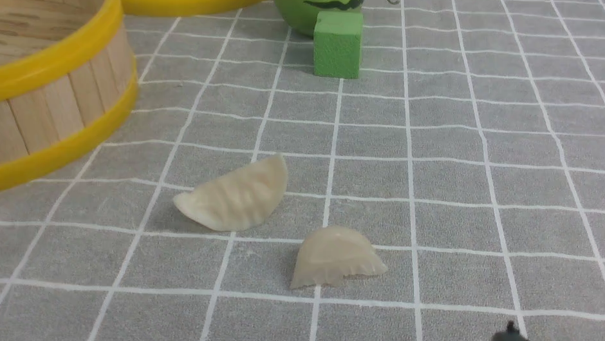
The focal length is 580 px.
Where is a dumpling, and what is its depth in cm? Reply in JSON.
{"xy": [336, 258], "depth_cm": 30.2}
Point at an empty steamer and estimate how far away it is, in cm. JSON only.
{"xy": [31, 67], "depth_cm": 30.8}
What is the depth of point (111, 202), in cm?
32.7
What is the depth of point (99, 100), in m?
0.359
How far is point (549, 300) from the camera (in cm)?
28.6
